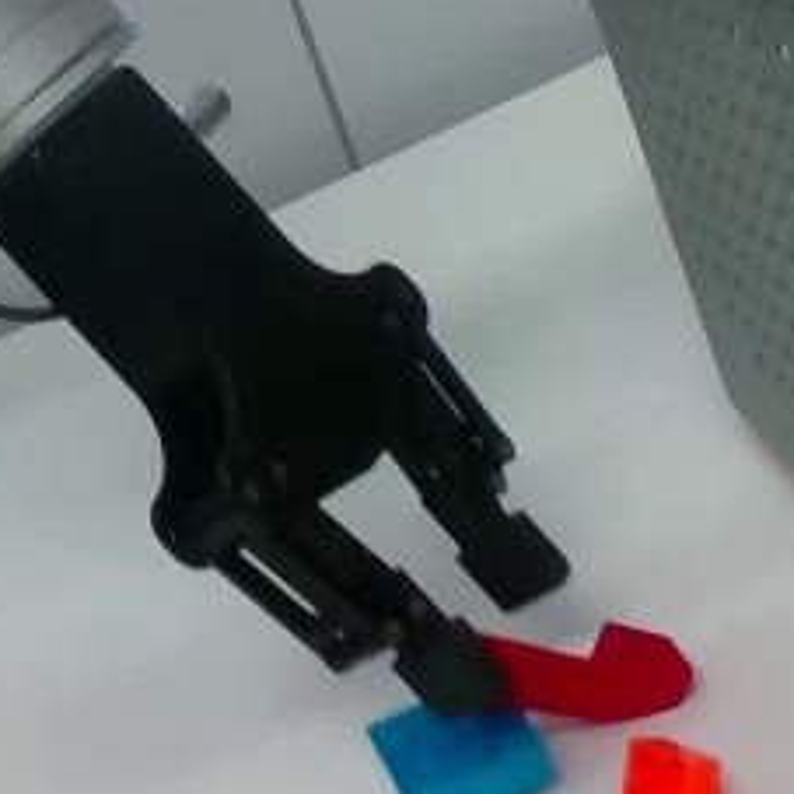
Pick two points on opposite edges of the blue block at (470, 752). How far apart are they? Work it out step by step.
Actual size ~ 3.2 cm
Edge pixels: (395, 785), (534, 726)
Size in pixels = sqrt((534 - 395)**2 + (785 - 726)**2) = 151 px
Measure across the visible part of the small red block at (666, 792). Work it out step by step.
Actual size ~ 1.9 cm
Edge pixels: (624, 792), (718, 792)
Size in pixels = 718 - 624 = 94 px
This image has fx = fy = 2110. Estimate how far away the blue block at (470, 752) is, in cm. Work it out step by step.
Depth = focal length * actual size / size in pixels = 2110 * 3.2 / 151 = 44.7 cm
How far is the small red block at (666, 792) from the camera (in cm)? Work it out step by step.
Depth = focal length * actual size / size in pixels = 2110 * 1.9 / 94 = 42.6 cm
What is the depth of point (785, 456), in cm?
50.8
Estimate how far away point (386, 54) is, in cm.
85.7
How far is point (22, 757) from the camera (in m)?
0.536
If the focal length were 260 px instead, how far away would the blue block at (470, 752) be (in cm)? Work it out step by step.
Depth = focal length * actual size / size in pixels = 260 * 3.2 / 151 = 5.5 cm
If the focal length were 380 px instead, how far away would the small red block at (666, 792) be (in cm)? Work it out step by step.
Depth = focal length * actual size / size in pixels = 380 * 1.9 / 94 = 7.7 cm
